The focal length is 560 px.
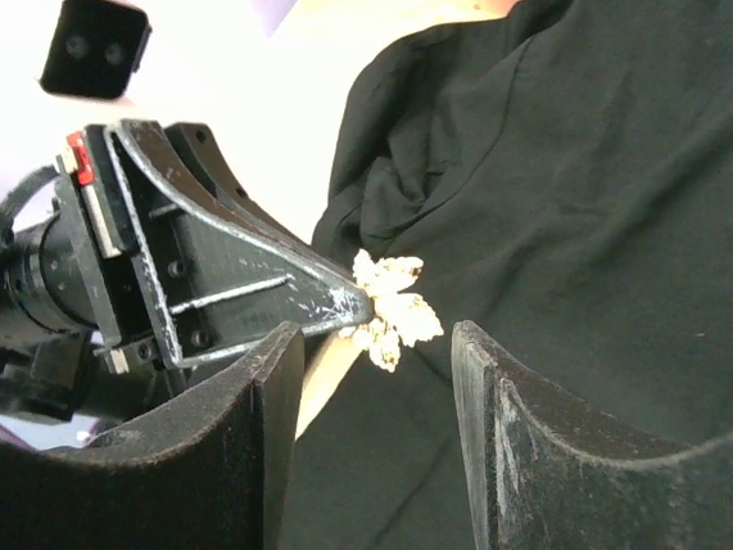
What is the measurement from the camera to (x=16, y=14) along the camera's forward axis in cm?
21.4

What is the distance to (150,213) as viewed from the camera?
222mm

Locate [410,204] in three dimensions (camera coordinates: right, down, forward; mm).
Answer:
(28, -45, 356)

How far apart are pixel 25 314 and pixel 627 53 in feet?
1.095

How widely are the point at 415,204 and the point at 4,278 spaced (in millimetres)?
224

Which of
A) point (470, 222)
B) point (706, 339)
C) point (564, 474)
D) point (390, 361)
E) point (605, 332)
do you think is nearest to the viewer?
point (564, 474)

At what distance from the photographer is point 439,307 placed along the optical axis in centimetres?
31.4

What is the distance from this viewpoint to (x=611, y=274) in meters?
0.269

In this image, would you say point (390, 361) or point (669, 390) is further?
point (669, 390)

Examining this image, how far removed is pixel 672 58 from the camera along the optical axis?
282 mm

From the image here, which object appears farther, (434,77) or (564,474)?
(434,77)

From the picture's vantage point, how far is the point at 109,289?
0.717 ft

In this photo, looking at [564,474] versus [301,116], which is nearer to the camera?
[564,474]

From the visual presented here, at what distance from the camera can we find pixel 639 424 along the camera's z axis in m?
0.239

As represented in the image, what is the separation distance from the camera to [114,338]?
0.716 feet

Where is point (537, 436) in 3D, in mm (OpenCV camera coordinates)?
(23, 21, 73)

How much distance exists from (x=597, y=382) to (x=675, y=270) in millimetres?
63

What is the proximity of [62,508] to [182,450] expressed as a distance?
22mm

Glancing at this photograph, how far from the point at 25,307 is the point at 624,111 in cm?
31.4

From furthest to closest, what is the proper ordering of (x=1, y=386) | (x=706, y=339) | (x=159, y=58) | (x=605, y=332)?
(x=159, y=58)
(x=1, y=386)
(x=605, y=332)
(x=706, y=339)

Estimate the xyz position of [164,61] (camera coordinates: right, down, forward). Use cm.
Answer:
(-22.3, -23.7, 62.1)

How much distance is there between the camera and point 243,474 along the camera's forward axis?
8.6 cm

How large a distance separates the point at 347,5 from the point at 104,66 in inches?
14.14
